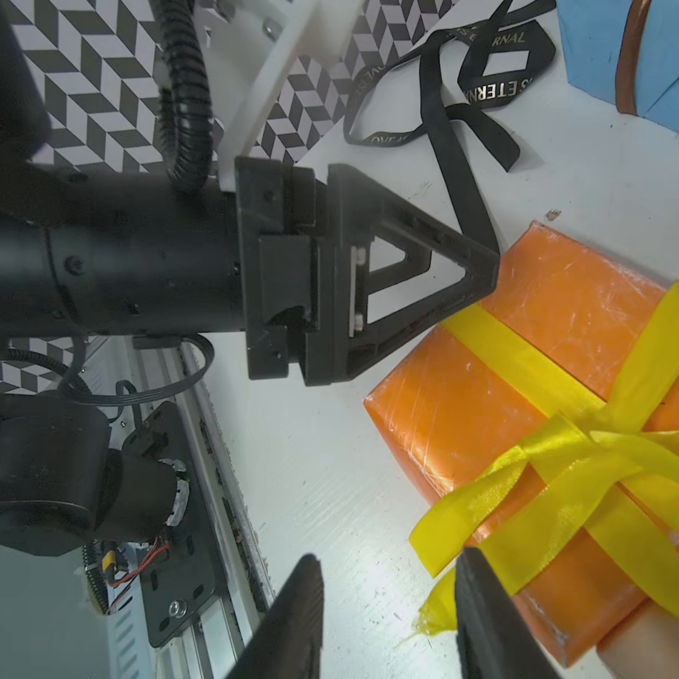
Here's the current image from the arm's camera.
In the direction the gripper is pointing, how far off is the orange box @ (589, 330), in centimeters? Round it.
Approximately 9 cm.
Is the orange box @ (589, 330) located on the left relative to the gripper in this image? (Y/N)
N.
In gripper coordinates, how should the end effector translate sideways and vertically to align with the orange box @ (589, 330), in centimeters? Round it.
9 cm to the right; 2 cm up.
